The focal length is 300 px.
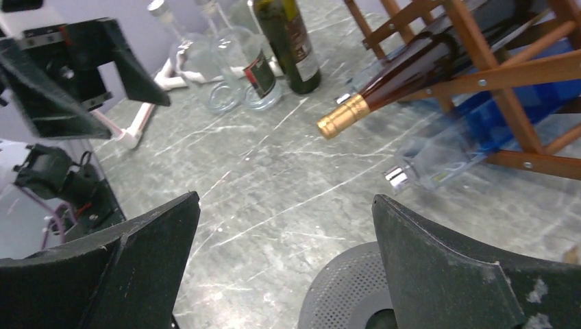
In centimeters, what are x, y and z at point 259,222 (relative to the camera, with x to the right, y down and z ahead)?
(-6.0, 9.8, 49.1)

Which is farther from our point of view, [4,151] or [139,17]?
[139,17]

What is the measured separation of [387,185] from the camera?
1.490 ft

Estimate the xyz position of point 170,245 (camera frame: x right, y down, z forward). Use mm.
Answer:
(-49, 32, 116)

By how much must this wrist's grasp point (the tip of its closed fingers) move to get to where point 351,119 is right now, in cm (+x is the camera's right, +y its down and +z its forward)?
(7.3, -7.1, 20.9)

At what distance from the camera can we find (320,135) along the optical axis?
1.793 feet

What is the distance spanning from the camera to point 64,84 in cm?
33.4

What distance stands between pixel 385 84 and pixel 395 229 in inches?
10.86

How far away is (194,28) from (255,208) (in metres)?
0.676

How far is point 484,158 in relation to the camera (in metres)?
0.361

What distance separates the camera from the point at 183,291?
1.539ft

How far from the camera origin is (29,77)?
0.281 meters

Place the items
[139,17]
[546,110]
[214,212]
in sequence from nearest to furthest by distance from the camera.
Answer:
[546,110] → [214,212] → [139,17]

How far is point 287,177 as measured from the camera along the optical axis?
520 millimetres

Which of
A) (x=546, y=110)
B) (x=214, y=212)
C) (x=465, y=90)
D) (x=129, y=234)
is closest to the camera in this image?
(x=129, y=234)

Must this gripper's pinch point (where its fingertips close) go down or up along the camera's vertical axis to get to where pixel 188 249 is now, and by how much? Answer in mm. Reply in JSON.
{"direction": "down", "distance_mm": 21}

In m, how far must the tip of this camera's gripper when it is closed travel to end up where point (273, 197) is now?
0.363

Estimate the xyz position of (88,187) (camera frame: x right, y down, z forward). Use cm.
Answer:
(-44.6, 5.2, 63.4)

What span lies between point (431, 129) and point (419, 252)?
1.046 ft

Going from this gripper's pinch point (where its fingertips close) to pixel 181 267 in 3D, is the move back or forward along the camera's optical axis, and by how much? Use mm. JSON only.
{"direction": "back", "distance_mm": 21}

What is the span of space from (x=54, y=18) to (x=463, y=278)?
439 mm

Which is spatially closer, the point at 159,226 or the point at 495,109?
the point at 159,226

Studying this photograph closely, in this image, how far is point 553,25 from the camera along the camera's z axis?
330 millimetres

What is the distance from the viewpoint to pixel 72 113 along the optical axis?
0.299 metres

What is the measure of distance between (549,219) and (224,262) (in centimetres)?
44.9

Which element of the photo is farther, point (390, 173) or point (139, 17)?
point (139, 17)

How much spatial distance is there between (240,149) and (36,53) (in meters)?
0.337
